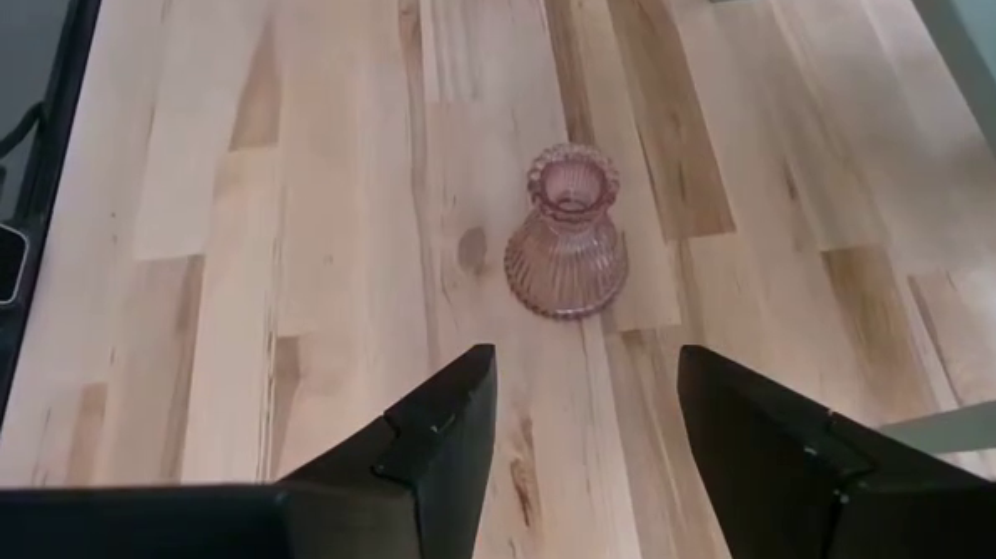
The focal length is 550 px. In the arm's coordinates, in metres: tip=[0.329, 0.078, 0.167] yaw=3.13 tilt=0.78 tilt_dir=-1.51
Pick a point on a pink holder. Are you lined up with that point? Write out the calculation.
Pink holder: at (568, 240)
Spot straight below the gripper: (589, 457)
Gap right in the image ≈ -0.008 m
Gap up in the image ≈ 0.094 m
Image right, in the arm's axes = (cos(yaw), sin(yaw)) = (cos(3.13), sin(3.13)) = (-1.000, 0.012)
Image up, in the arm's axes = (-sin(yaw), cos(yaw)) = (-0.012, -1.000)
Move = gap right × image right + gap up × image up = -0.008 × (-1.000, 0.012) + 0.094 × (-0.012, -1.000) = (0.007, -0.094) m
Goal = tip + move = (0.329, 0.078) + (0.007, -0.094) = (0.336, -0.016) m
Length of the move = √(0.007² + (-0.094)²) = 0.094 m
Lined up (within 0.02 m)? 0.094 ≥ 0.02, so no
